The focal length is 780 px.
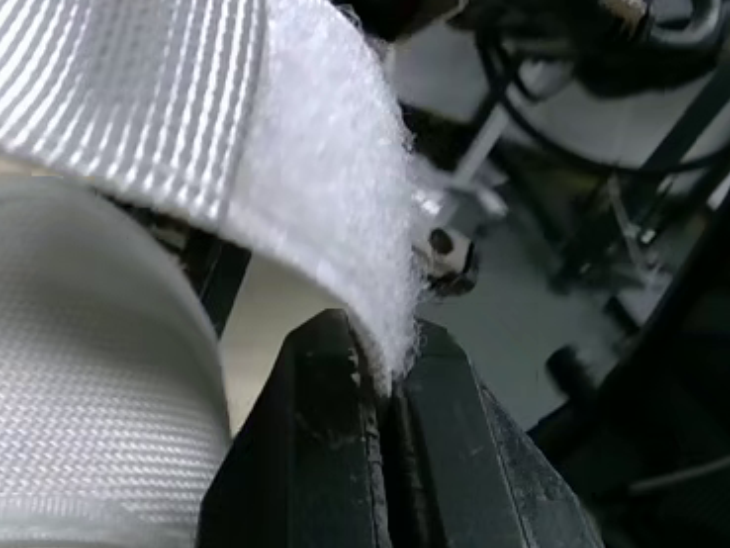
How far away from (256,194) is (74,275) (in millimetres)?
49

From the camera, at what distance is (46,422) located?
0.282 feet

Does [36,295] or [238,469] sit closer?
[238,469]

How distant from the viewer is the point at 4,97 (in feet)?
0.194

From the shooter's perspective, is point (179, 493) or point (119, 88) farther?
point (179, 493)

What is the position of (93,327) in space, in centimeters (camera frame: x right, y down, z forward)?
(-3.5, 0.7, 9.8)

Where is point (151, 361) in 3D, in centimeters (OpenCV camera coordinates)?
(-2.8, 1.1, 9.9)

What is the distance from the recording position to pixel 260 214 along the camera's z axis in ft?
0.209

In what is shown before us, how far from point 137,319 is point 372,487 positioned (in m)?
0.052

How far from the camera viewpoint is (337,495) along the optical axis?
0.061 meters

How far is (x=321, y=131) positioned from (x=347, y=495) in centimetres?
3.2

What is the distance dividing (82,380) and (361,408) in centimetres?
4.1

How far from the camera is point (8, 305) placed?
0.094 m

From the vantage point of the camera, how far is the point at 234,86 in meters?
0.065

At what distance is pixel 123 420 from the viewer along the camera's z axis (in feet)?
0.297

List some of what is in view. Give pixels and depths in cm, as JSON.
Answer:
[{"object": "white hook-and-loop strap", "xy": [46, 42], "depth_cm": 6.2}]

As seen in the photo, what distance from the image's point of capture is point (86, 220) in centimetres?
10.8
